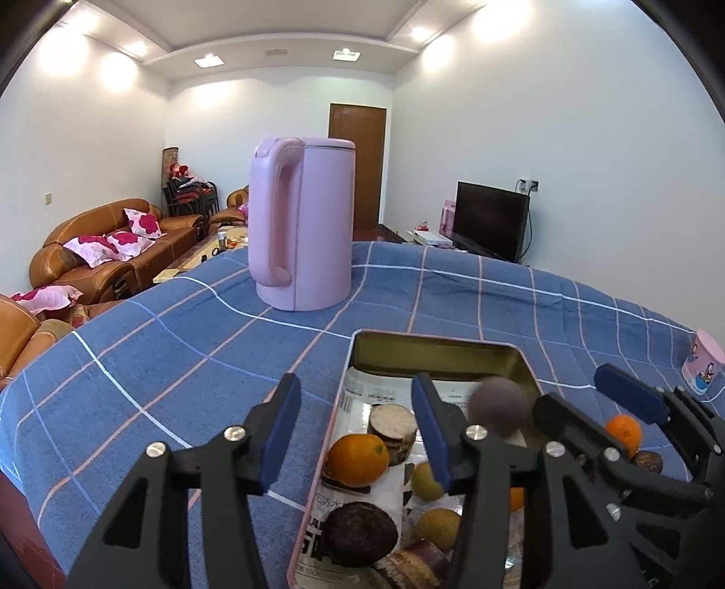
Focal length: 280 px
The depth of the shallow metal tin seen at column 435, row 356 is 0.232 meters.
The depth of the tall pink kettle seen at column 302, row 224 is 0.297 meters.
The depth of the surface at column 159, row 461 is 0.056 meters.
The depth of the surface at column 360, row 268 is 0.435 meters.
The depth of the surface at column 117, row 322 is 0.226 meters.
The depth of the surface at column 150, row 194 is 2.848 meters.
